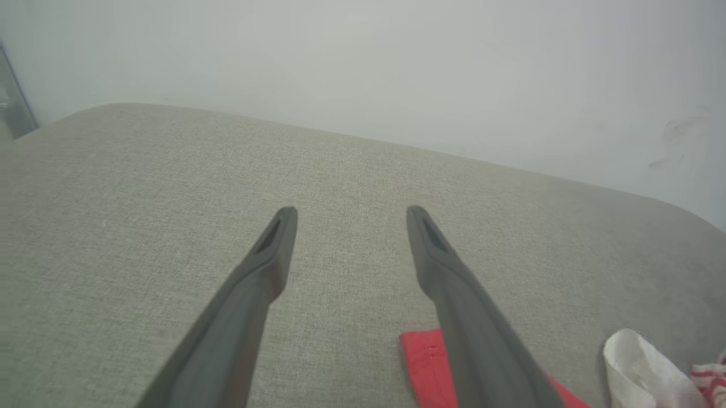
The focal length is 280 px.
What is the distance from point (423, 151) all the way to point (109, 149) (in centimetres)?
39.3

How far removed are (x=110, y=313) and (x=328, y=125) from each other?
492 mm

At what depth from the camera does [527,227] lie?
0.30m

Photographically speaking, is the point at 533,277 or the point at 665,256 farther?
the point at 665,256

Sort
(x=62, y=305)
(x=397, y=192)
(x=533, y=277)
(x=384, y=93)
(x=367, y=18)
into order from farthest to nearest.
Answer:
(x=384, y=93) → (x=367, y=18) → (x=397, y=192) → (x=533, y=277) → (x=62, y=305)

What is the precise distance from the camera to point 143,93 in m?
0.55

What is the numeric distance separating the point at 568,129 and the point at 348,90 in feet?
1.59

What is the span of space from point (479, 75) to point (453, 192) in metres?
0.33

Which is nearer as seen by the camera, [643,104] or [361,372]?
[361,372]

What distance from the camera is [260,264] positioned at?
0.08 metres

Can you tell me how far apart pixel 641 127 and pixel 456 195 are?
59.4 centimetres

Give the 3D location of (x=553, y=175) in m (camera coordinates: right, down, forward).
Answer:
(0.465, -0.048, 0.661)

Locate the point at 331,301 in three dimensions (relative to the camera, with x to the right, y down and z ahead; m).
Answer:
(-0.020, 0.073, 0.191)

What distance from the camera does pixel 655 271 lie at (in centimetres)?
28.8

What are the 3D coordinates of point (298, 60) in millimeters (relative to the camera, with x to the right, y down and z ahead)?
(-116, -252, 519)

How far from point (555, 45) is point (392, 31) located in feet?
0.99

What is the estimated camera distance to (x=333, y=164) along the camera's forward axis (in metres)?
0.34

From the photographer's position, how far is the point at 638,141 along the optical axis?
0.61 m

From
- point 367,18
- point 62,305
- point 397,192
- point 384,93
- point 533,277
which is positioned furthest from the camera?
point 384,93

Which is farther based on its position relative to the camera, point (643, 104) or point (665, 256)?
point (643, 104)

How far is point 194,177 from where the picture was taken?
0.27 m

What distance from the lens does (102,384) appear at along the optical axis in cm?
13.5

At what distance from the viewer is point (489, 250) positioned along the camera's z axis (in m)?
0.26
